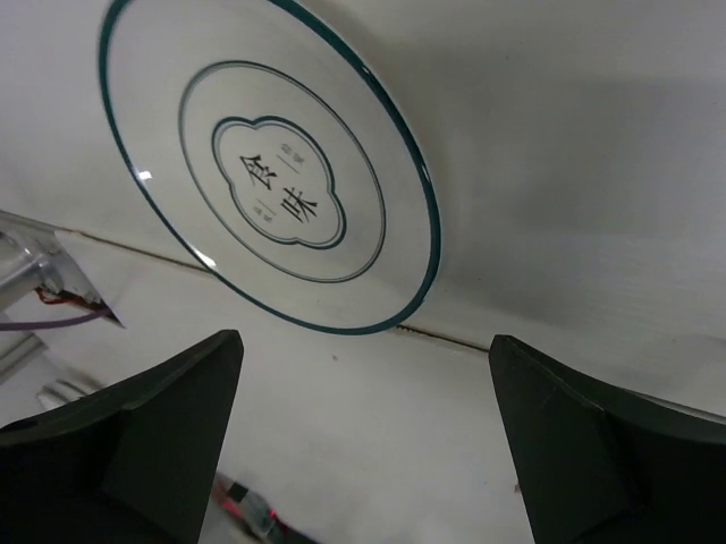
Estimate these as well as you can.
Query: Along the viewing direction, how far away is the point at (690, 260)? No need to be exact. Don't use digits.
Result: Six inches.
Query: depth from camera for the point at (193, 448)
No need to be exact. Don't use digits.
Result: Four inches.
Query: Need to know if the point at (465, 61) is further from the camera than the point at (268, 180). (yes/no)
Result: No.
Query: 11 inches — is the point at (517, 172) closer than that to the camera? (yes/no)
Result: Yes.
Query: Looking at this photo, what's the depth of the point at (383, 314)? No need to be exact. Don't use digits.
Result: Ten inches.
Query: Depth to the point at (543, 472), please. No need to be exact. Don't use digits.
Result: Four inches.
